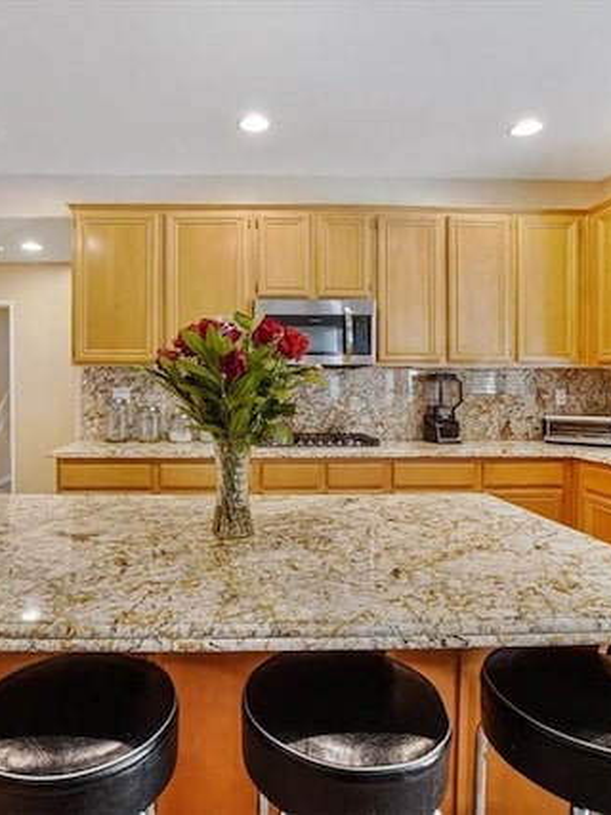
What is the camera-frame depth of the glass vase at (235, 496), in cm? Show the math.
Edge pixels: (233, 442), (233, 539)
Actual span across the view: about 25.3 cm
Span in pixels = 539 - 442 = 97 px
Focal length: about 580 px
Distance = focal length * actual span / span in pixels = 580 * 25.3 / 97 = 151.3 cm
